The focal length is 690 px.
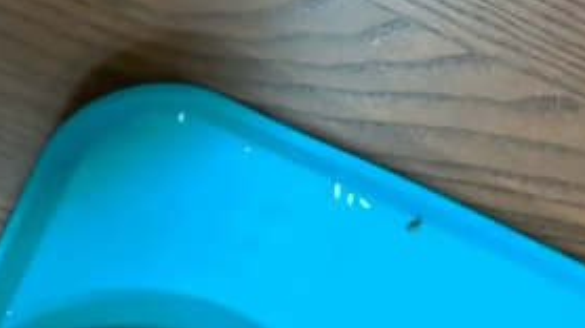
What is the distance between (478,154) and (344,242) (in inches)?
2.65

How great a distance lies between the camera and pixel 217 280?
28.5 centimetres

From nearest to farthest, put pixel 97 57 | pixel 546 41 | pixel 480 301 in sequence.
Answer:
pixel 97 57 → pixel 546 41 → pixel 480 301

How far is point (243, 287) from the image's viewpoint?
0.943ft

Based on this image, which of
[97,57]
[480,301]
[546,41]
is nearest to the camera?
[97,57]

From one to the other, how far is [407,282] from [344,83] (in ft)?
0.304

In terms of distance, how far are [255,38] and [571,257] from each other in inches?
6.83

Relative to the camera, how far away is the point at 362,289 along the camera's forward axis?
0.296 m

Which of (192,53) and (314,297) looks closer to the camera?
(192,53)

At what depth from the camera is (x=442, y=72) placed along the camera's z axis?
27.2 cm

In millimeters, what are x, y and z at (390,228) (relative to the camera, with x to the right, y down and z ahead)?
(41, 26, 288)

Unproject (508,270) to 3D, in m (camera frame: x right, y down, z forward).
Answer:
(0.095, 0.046, 0.304)

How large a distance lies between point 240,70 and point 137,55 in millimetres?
39

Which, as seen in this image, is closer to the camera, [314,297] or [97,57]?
[97,57]

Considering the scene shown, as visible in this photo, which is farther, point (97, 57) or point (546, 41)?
point (546, 41)

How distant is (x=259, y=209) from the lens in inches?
10.90

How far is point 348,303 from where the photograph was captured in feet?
0.976

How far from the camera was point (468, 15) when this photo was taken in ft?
0.872

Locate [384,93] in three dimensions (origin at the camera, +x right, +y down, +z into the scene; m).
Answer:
(0.037, -0.028, 0.272)

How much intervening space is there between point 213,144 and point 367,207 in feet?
0.225

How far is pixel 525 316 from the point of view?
0.313m

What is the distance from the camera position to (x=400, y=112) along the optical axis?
0.903 feet

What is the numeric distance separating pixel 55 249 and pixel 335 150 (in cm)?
11.6
